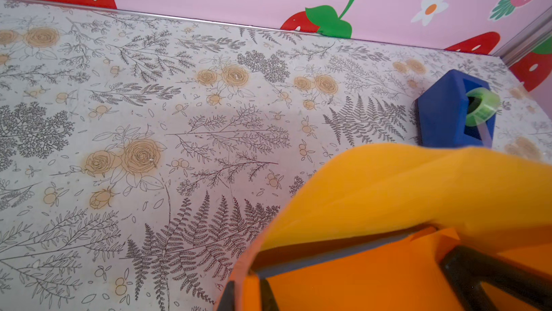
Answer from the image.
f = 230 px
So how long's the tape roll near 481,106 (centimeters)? 4 cm
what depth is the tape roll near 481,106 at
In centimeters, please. 29 cm
